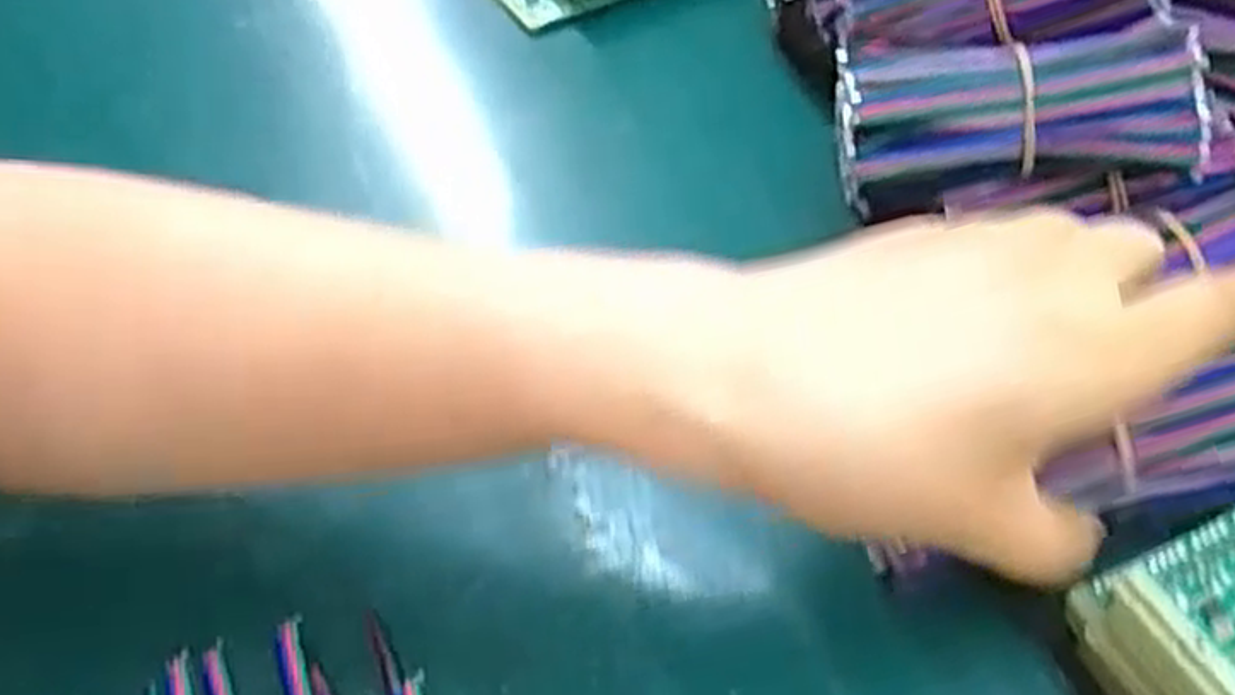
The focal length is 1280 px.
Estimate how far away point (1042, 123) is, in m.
0.355
